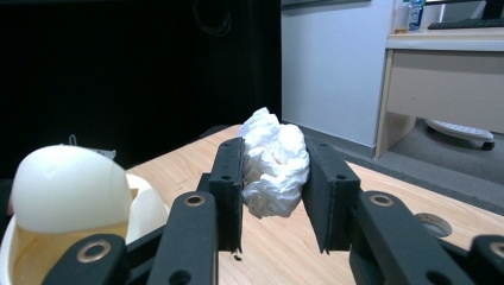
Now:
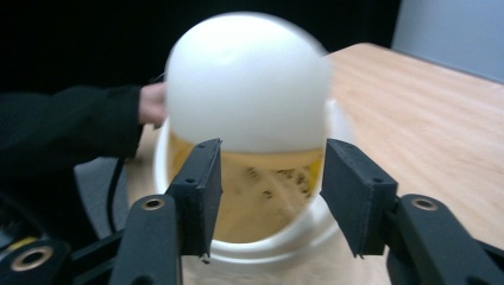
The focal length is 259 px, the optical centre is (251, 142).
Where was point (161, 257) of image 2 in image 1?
on the gripper
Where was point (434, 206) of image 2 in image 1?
on the gripper
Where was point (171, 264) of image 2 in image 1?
on the gripper
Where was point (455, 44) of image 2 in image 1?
[325, 117]
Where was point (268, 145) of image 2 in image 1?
[85, 224]
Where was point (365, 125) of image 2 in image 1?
hidden
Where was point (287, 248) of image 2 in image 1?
out of view
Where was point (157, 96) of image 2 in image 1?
hidden
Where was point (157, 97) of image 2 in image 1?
hidden
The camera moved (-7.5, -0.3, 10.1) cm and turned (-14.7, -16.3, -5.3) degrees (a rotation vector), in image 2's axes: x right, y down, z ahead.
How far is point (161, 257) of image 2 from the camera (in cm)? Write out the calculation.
Same point in image 1: it moves with the camera, so can't triangulate
Depth ≈ 5.0 cm
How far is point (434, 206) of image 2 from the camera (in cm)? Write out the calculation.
Same point in image 1: it moves with the camera, so can't triangulate
Depth ≈ 6.5 cm
